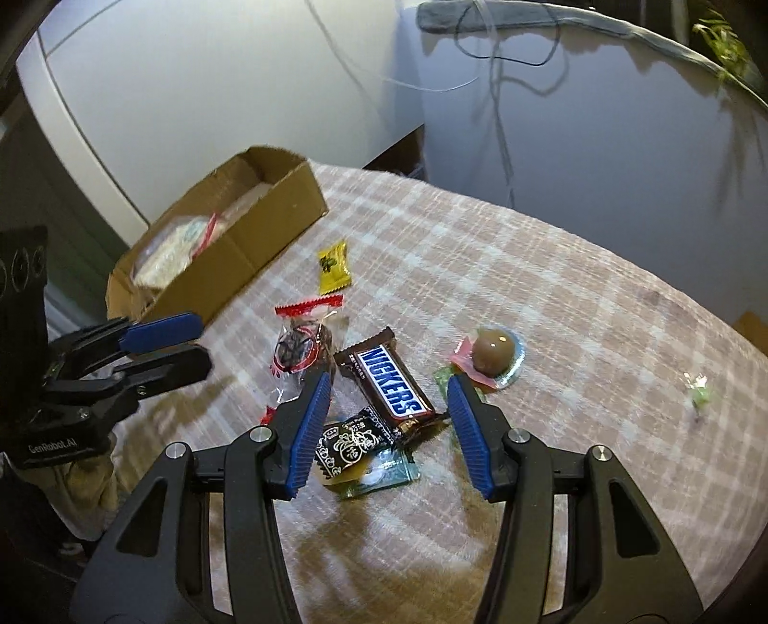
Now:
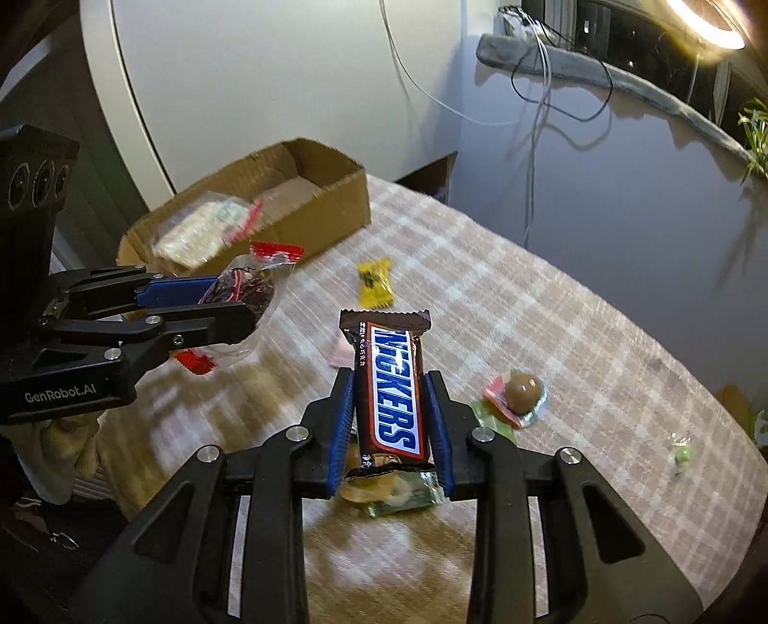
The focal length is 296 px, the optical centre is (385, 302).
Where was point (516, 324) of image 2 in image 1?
[482, 279]
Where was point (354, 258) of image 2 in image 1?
[315, 248]
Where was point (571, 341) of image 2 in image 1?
[548, 287]
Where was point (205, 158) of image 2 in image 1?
[170, 187]
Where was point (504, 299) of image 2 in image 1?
[467, 256]
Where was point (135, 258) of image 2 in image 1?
[122, 292]
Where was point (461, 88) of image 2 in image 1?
[412, 61]
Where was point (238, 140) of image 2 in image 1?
[198, 163]
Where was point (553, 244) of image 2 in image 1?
[539, 196]
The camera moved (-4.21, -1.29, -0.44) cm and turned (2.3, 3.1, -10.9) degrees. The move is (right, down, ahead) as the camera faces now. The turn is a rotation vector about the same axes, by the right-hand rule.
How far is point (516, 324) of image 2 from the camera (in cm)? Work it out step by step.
In image 1: (482, 279)
Lens distortion: too large to triangulate
Depth by eye ≈ 21.5 cm
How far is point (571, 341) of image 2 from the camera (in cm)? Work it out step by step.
In image 1: (548, 287)
Lens distortion: too large to triangulate
Depth by eye ≈ 20.0 cm
